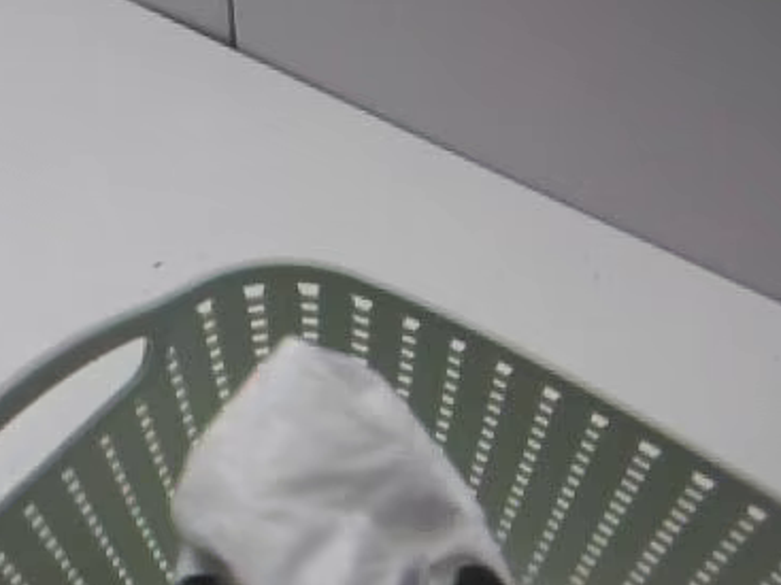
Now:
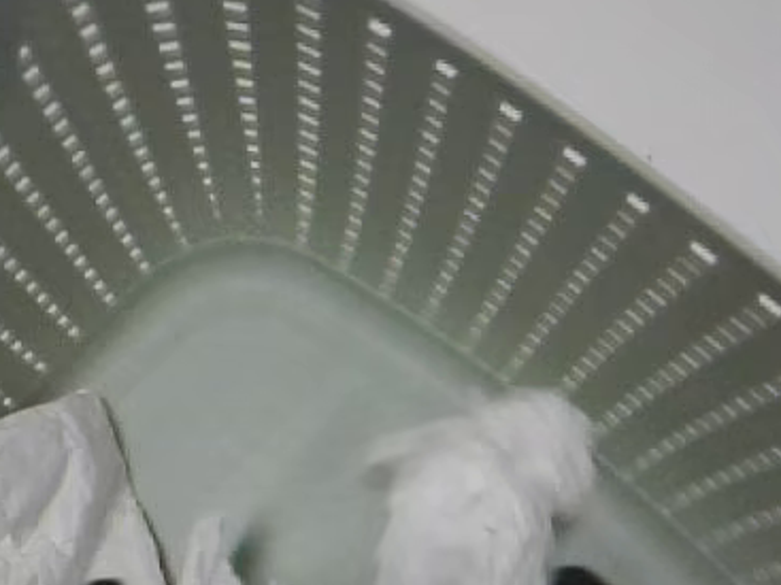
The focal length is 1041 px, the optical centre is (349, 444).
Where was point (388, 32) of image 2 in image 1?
[417, 326]
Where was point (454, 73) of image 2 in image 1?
[463, 347]
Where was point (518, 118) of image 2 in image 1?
[509, 372]
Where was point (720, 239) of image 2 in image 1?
[658, 439]
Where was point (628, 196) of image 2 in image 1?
[592, 419]
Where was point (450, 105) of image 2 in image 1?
[461, 372]
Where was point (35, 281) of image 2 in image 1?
[150, 528]
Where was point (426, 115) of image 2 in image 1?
[445, 383]
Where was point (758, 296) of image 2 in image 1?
[693, 480]
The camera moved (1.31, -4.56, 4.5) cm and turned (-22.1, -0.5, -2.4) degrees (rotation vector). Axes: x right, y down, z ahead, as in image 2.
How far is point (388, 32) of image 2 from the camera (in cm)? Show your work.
Same point in image 1: (417, 326)
Lens distortion: small
Corrected for the turn = (417, 326) rotated by (22.1, 0.5, 2.4) degrees = (451, -119)
Shift in y = -119 - 32 = -151 px
Pixels from centre = -119 - 444 = -563 px
Depth = (focal length × move down - pixels from centre × move ahead) / shift = (1041 × (-4.56) - (-563) × 4.5) / (-151) = (-4746.96 - (-2533.5)) / (-151) = -2213.46 / (-151) = 14.7 cm
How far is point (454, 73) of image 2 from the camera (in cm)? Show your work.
Same point in image 1: (463, 347)
Lens distortion: small
Corrected for the turn = (463, 347) rotated by (22.1, 0.5, 2.4) degrees = (500, -90)
Shift in y = -90 - 73 = -163 px
Pixels from centre = -90 - 444 = -534 px
Depth = (focal length × move down - pixels from centre × move ahead) / shift = (1041 × (-4.56) - (-534) × 4.5) / (-163) = (-4746.96 - (-2403)) / (-163) = -2343.96 / (-163) = 14.4 cm
